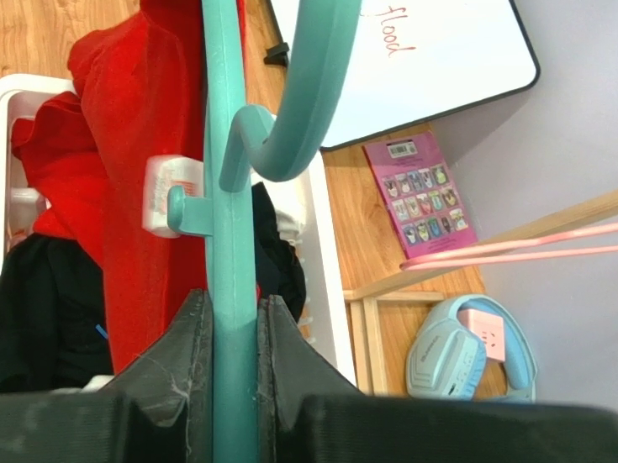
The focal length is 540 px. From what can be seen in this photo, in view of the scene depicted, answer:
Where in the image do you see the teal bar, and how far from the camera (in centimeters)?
[226,195], 12.8 centimeters

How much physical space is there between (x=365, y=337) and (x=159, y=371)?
0.602 metres

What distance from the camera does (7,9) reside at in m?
0.596

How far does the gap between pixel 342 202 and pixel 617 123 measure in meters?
0.328

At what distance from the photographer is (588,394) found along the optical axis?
0.721 metres

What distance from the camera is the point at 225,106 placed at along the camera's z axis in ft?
0.429

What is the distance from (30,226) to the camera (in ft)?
1.468

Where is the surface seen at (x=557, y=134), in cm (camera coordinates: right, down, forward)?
(30.8, -12.1, 72.4)

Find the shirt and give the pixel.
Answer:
(134,119)

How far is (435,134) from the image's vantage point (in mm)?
881

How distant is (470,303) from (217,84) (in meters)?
0.664

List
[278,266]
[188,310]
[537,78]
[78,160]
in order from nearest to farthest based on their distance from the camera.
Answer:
1. [188,310]
2. [78,160]
3. [278,266]
4. [537,78]

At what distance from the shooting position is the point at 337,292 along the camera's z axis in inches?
20.70

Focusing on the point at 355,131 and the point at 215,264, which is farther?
the point at 355,131

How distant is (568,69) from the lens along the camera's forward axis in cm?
70.1

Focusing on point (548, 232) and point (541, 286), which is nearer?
point (548, 232)

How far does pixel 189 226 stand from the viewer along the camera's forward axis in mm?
130

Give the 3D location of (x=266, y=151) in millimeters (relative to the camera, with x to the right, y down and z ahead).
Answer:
(-8, -14, 93)

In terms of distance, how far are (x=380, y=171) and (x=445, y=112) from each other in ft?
0.408
